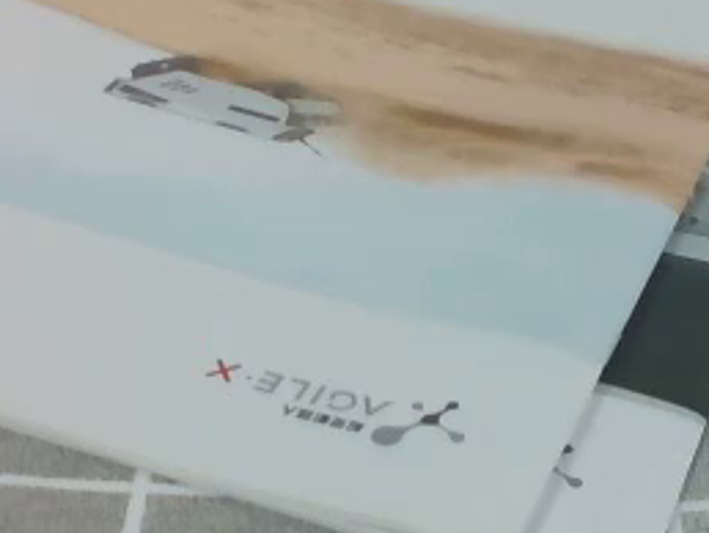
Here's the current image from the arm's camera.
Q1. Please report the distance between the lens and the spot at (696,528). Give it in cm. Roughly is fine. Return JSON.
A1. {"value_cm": 29}

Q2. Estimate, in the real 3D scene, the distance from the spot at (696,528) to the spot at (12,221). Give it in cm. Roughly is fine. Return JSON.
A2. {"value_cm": 16}

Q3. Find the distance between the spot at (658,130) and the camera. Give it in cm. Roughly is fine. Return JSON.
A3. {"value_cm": 40}

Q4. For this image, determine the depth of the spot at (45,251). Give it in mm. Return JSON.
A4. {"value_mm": 352}

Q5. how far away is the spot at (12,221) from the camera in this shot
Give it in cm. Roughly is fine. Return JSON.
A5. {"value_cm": 36}

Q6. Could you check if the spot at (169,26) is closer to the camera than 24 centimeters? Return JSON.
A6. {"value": false}

